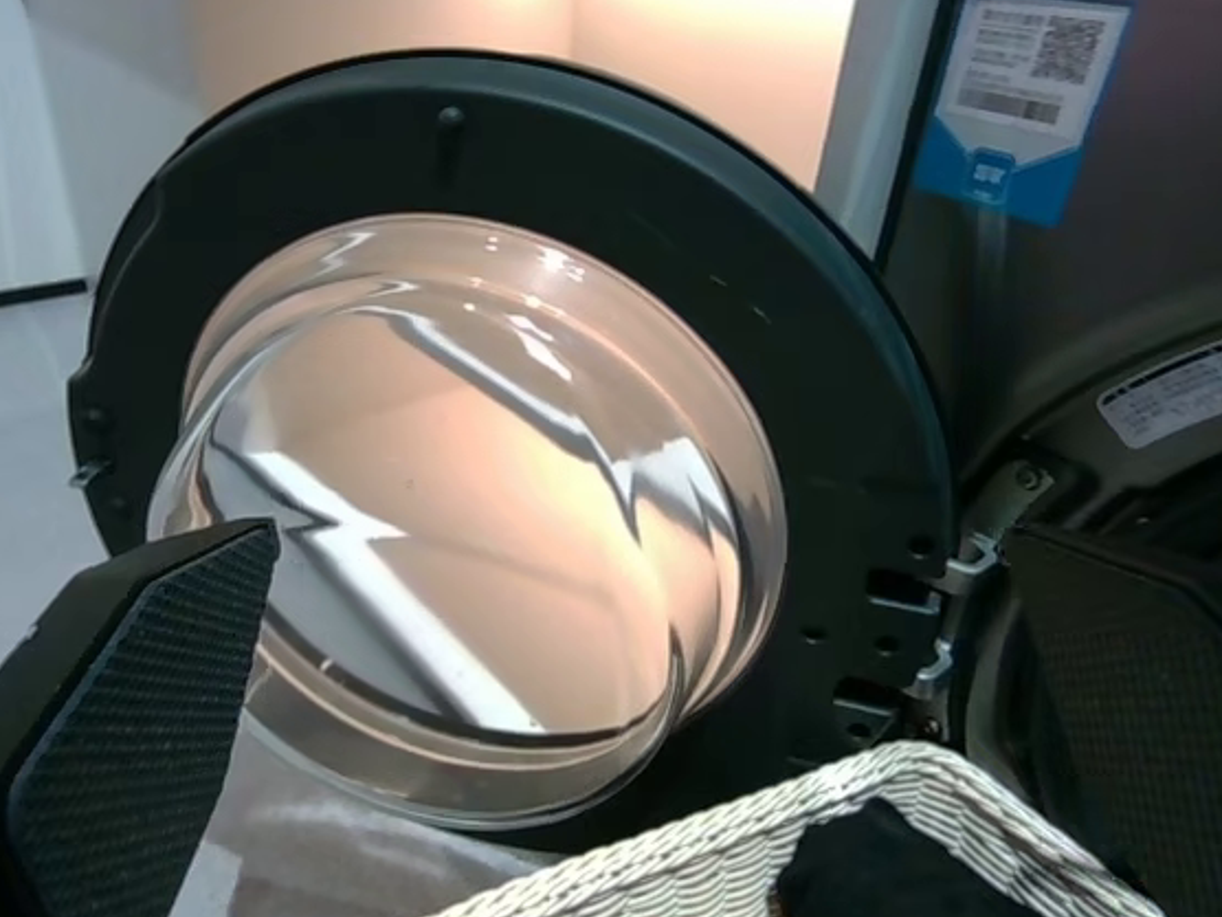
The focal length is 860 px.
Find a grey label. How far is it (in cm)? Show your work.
Location: (1185, 388)
Edge pixels: (1171, 360), (1196, 424)
Size in pixels = √((1196 - 1171)² + (424 - 360)²) = 69 px
Real size ≈ 2.5 cm
Distance = focal length · real size / size in pixels = 860 · 2.5 / 69 = 31.2 cm
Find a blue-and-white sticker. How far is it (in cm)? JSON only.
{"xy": [1036, 73], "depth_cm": 29.6}
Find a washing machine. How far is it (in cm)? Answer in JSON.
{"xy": [1078, 370], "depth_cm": 32.4}
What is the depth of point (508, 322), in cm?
31.5
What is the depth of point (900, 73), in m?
0.324
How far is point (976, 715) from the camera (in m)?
0.410
